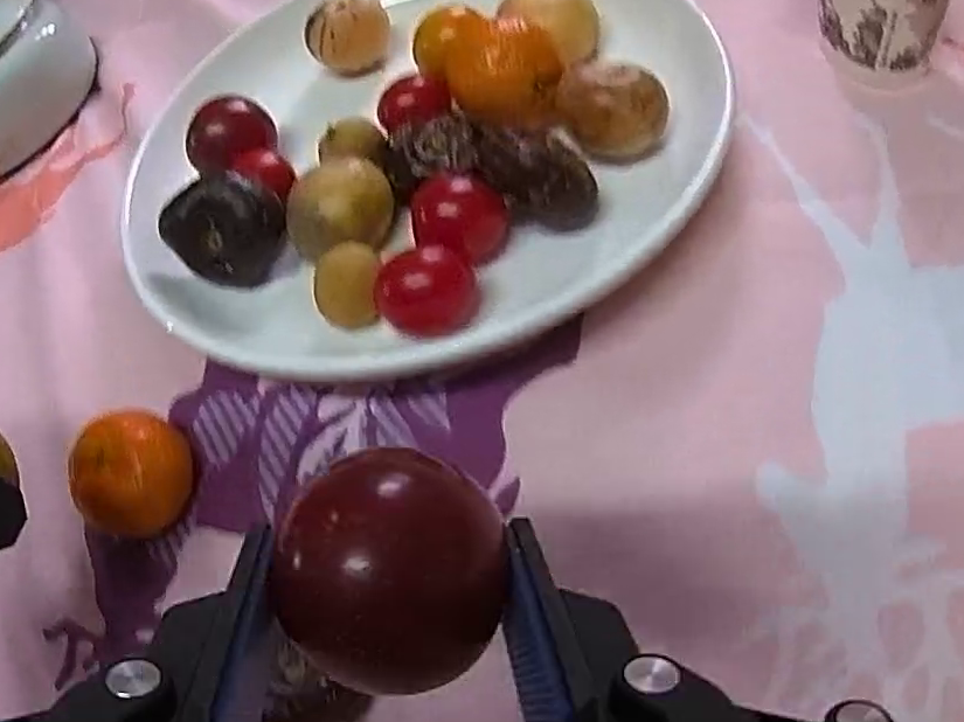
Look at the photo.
### If the orange at (127, 464) started tipping sideways toward the dark brown fruit at (388, 580), which side of the orange at (127, 464), right or left as the camera sees it, would need a brace?
right

### To swap the places of the dark brown fruit at (388, 580) and the orange at (127, 464), which way in the image must the orange at (127, 464) move, right or left?
right

